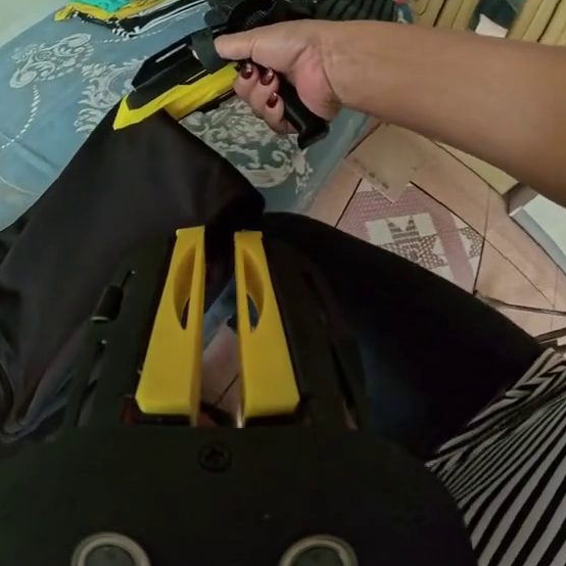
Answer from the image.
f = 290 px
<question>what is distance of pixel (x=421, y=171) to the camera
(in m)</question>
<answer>Pixel (x=421, y=171) lies at roughly 1.323 m from the camera.</answer>
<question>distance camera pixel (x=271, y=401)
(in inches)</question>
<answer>The camera is separated from pixel (x=271, y=401) by 2.7 in.</answer>
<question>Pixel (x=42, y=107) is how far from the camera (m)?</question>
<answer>The depth of pixel (x=42, y=107) is 0.419 m.</answer>
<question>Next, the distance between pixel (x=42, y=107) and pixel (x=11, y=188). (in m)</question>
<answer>The distance separating pixel (x=42, y=107) and pixel (x=11, y=188) is roughly 0.241 m.</answer>
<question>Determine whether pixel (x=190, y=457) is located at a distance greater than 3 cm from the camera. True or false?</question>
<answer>True</answer>
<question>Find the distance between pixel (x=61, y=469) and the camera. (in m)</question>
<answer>Along the camera's viewing axis, pixel (x=61, y=469) is 0.040 m out.</answer>
